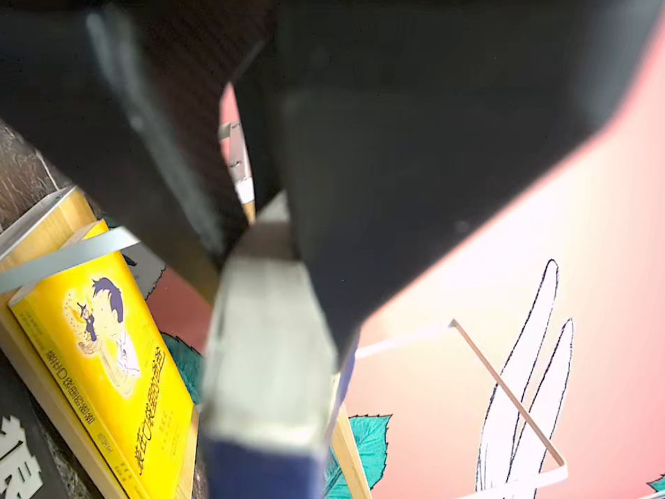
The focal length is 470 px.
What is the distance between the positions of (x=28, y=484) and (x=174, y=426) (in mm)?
169

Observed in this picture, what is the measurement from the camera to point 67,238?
36.7cm

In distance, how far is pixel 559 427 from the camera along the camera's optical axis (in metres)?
0.788

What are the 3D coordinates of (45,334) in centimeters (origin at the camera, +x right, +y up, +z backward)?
(-18.8, -5.2, -27.9)

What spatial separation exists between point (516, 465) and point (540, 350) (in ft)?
0.610

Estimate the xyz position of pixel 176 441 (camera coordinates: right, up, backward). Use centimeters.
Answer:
(-14.6, -16.6, -41.4)

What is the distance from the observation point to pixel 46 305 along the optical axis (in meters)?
0.285

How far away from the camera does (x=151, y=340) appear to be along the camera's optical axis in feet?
1.394

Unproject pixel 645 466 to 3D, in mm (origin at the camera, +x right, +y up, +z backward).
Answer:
(481, -320, -829)

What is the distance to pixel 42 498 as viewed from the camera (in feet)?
0.869

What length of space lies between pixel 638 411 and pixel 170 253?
0.915 meters

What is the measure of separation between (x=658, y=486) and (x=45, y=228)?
0.963m

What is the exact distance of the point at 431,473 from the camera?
2.540 ft

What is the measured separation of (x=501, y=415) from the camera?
30.20 inches

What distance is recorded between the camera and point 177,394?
1.465 feet

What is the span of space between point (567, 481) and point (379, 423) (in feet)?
1.065

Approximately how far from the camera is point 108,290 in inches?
14.66
